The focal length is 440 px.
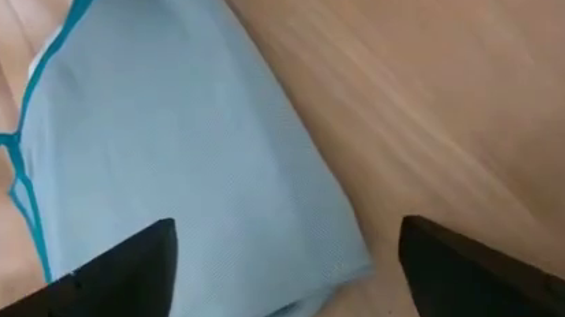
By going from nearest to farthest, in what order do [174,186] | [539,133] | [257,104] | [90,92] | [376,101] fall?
[539,133], [376,101], [257,104], [174,186], [90,92]

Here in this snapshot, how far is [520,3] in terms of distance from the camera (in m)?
0.092

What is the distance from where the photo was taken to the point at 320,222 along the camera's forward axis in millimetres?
127

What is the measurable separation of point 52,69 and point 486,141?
0.220 m

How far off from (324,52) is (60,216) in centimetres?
18.9

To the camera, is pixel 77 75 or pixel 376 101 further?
pixel 77 75

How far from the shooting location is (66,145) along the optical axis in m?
0.229

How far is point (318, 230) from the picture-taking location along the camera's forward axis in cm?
12.8

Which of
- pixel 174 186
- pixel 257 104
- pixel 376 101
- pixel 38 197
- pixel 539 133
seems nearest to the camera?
pixel 539 133

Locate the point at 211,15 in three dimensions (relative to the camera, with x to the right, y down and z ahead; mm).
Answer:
(-24, -48, 148)

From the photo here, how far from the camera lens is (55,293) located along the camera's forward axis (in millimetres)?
64

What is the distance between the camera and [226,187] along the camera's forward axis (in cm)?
15.1

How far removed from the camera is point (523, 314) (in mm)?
70

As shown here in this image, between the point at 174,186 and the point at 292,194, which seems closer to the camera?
the point at 292,194

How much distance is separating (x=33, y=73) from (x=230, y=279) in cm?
18.6

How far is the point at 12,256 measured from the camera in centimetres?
30.9

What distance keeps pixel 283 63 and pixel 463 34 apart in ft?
0.166

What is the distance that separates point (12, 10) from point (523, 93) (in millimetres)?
296

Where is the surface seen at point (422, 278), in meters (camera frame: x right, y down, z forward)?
(0.030, 0.026, 0.099)

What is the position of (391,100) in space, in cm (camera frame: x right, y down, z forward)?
(2.6, -1.4, 11.1)

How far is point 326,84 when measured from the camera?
0.123m

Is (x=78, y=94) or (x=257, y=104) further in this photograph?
(x=78, y=94)
